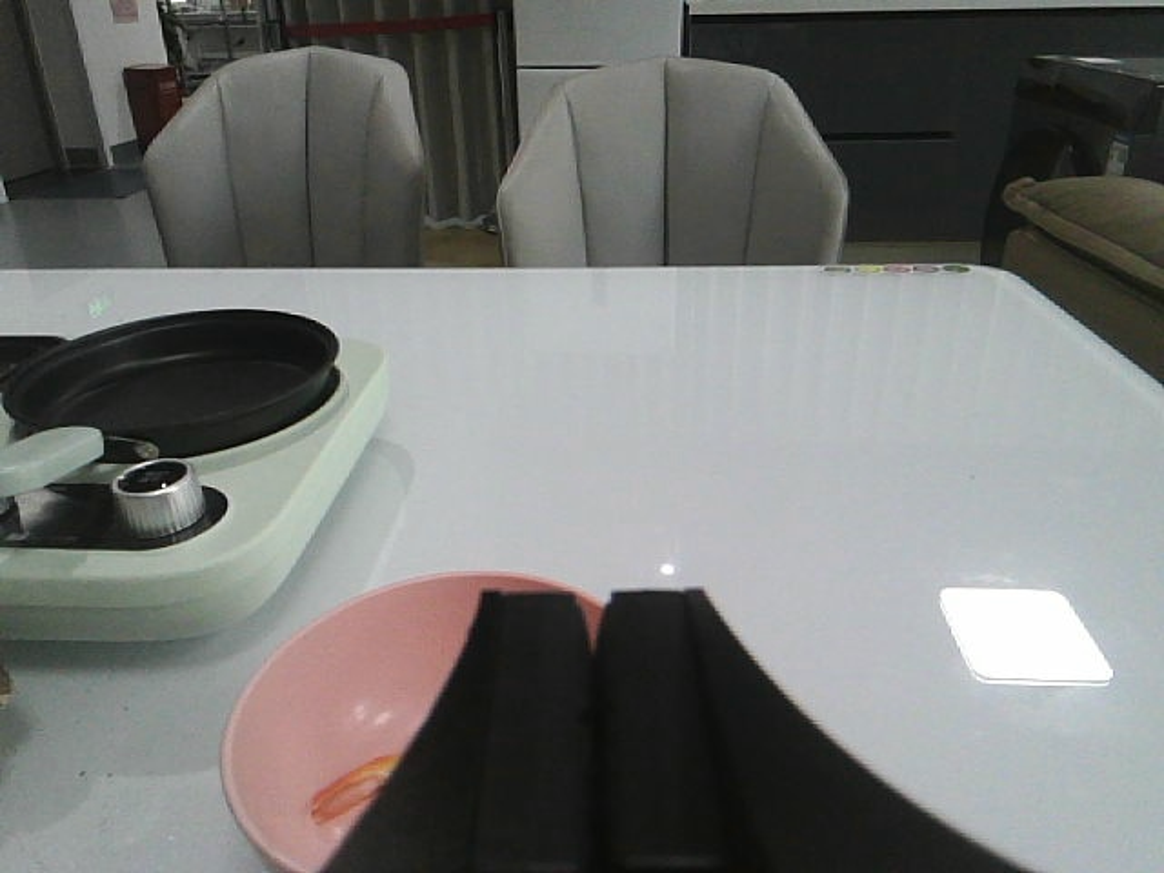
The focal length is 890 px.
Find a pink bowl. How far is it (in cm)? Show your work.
Position in the image: (337, 699)
Edge pixels: (233, 813), (519, 574)
Apparent size = √((519 − 233)² + (813 − 574)²) = 373 px
Physical size ≈ 12.6 cm
Depth = focal length × physical size / apparent size = 890 × 12.6 / 373 = 30.1 cm
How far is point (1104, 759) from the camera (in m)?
0.328
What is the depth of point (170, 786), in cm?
32.8
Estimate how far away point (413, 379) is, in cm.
66.0
